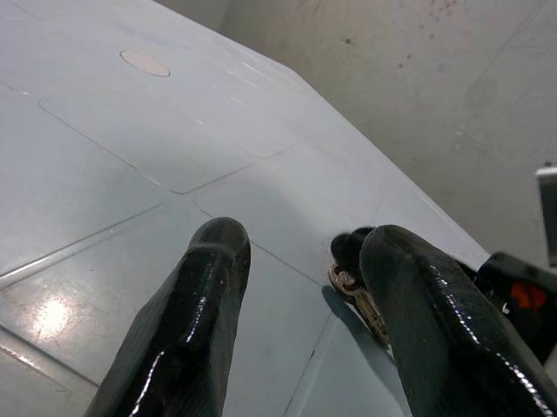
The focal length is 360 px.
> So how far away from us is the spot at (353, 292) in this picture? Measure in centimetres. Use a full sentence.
In camera coordinates, the spot at (353, 292) has a depth of 20.3 centimetres.
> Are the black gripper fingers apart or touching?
Apart
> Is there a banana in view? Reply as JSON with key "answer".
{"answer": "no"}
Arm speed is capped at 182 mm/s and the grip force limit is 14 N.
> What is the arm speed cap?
182 mm/s
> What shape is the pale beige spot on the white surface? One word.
Oval
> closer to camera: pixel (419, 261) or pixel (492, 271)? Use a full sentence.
Of pixel (419, 261) and pixel (492, 271), nearest the camera position is pixel (419, 261).
